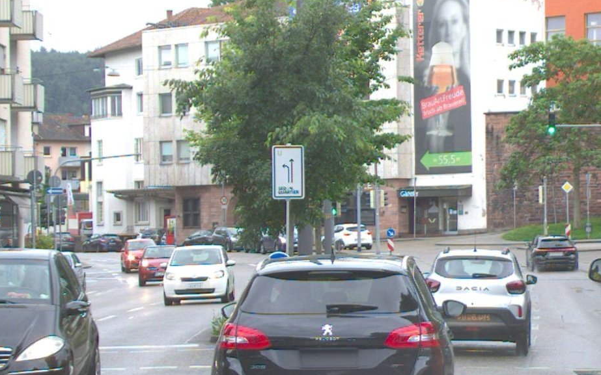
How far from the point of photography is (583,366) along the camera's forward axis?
94.0 feet

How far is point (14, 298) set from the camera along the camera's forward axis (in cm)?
2194

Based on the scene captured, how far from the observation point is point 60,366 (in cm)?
2108

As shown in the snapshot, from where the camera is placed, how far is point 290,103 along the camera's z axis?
37.1m

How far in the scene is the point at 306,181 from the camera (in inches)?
1386

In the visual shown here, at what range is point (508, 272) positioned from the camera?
31.5 m
